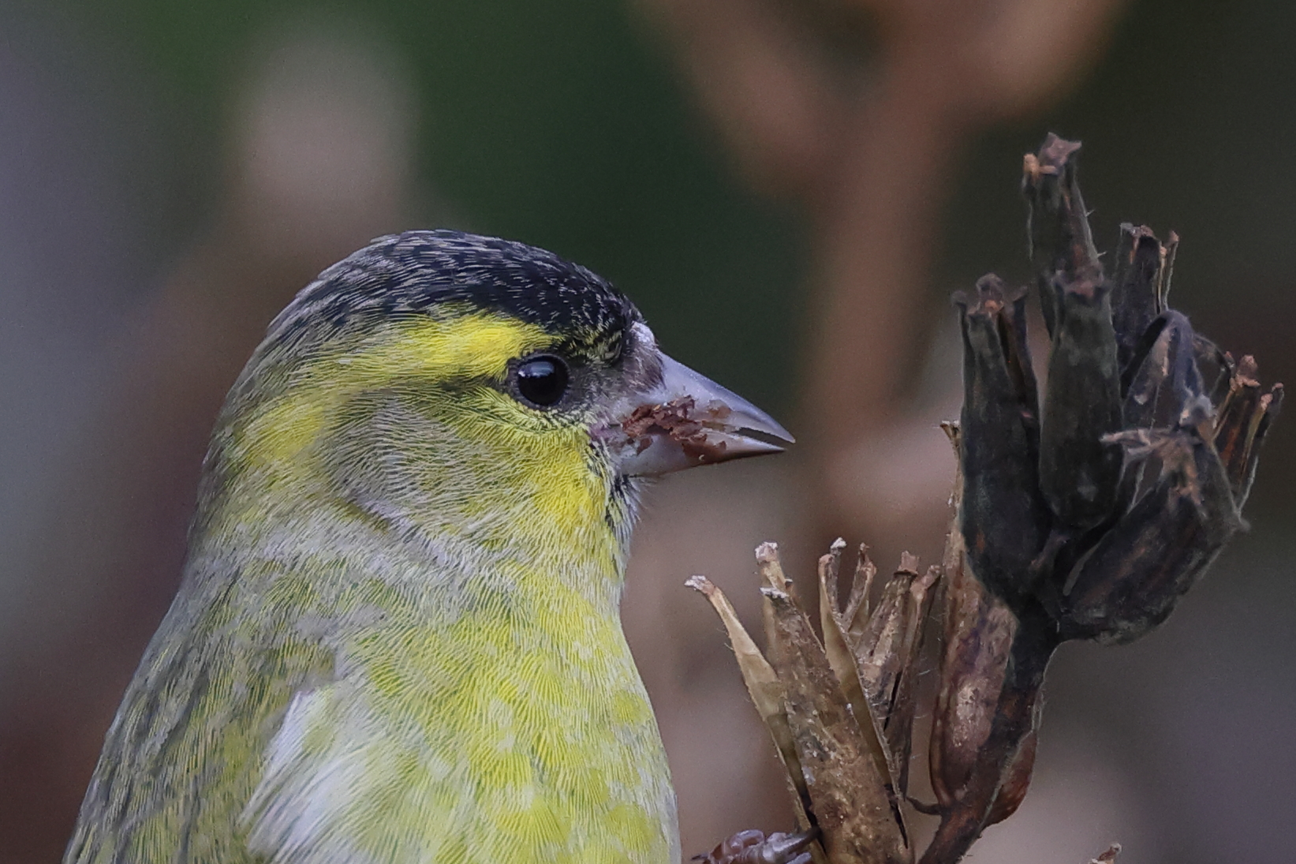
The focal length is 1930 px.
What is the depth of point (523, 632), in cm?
12.5
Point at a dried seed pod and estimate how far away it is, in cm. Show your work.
Pixel: (1001, 443)
Opposite edges: (991, 277), (1009, 596)
Size in the image = sqrt((1009 - 991)^2 + (596 - 277)^2) = 320 px
True size ≈ 1.5 cm
Distance from the camera = focal length * true size / size in the image = 1930 * 1.5 / 320 = 9.0 cm
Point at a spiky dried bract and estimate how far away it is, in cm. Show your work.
Pixel: (762, 693)
Opposite edges: (703, 576), (812, 825)
Size in the image = sqrt((812 - 703)^2 + (825 - 576)^2) = 272 px
True size ≈ 1.4 cm
Distance from the camera = focal length * true size / size in the image = 1930 * 1.4 / 272 = 9.9 cm
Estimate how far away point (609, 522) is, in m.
0.132
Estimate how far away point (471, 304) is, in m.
0.129
